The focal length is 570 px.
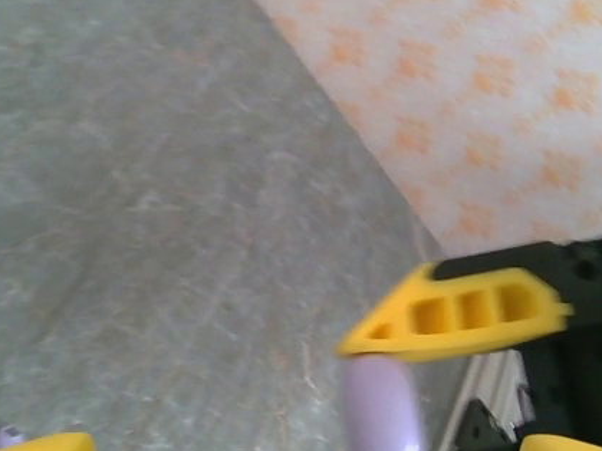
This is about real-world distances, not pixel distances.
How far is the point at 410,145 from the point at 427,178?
5.0 cm

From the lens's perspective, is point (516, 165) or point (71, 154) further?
point (516, 165)

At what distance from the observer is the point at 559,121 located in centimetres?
66.2

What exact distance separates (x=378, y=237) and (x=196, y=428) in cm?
33.4

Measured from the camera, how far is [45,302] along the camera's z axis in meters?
0.342

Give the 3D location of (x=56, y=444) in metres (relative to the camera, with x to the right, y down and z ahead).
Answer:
(-0.036, 0.032, 0.082)

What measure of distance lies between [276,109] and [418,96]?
207mm

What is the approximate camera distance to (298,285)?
50.5 cm

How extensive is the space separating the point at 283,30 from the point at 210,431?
1.847 feet

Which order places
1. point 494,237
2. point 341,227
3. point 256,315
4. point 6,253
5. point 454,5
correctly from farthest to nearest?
1. point 494,237
2. point 454,5
3. point 341,227
4. point 256,315
5. point 6,253

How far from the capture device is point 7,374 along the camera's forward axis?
0.307 metres

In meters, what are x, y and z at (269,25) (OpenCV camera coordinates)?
(-0.038, -0.245, 0.702)

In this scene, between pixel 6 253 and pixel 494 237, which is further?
pixel 494 237

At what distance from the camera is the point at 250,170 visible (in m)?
0.540

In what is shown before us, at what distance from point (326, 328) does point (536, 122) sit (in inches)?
14.72

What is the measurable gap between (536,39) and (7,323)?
1.964 ft

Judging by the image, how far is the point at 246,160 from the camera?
54.3 centimetres

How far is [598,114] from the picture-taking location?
64.0 cm

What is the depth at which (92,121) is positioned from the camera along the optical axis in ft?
1.433

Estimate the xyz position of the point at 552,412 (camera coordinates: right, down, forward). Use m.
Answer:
(0.086, 0.064, 0.190)

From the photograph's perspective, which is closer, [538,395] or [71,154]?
[538,395]

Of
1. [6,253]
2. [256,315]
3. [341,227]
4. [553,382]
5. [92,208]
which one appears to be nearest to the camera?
[553,382]

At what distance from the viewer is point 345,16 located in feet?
2.378
